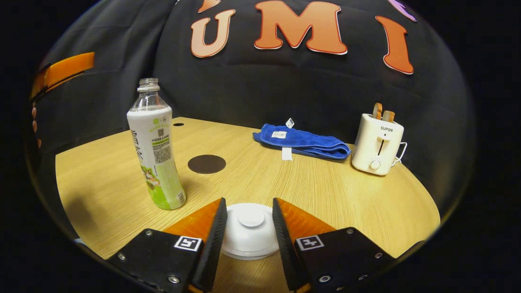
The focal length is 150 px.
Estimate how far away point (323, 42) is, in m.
0.41
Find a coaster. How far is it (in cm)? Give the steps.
Location: (206, 164)
Edge pixels: (187, 164), (226, 164)
Size in pixels = 226 - 187 = 39 px
True size ≈ 9.6 cm
Distance = focal length × true size / size in pixels = 150 × 9.6 / 39 = 36.9 cm
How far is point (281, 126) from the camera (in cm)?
63.1
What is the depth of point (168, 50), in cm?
78.5
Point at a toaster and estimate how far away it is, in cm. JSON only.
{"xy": [378, 143], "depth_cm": 27.3}
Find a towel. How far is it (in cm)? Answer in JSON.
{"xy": [303, 141], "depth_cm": 47.2}
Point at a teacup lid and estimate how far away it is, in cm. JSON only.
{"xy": [250, 230], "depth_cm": 11.0}
